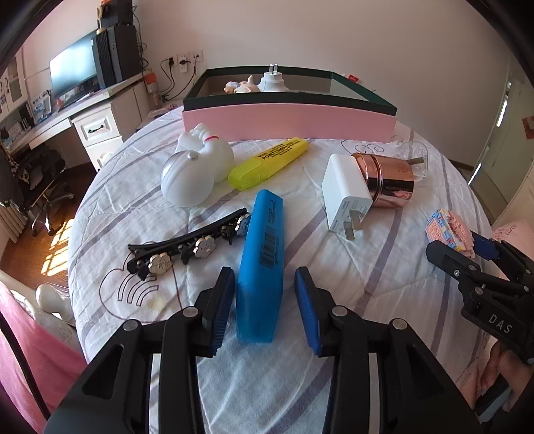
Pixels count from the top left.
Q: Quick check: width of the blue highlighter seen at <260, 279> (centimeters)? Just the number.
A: 2.4
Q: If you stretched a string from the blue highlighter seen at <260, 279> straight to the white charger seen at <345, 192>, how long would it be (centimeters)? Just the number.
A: 7.6
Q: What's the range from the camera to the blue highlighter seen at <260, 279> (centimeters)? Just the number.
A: 10.2
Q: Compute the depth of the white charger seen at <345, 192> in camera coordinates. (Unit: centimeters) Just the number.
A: 12.4
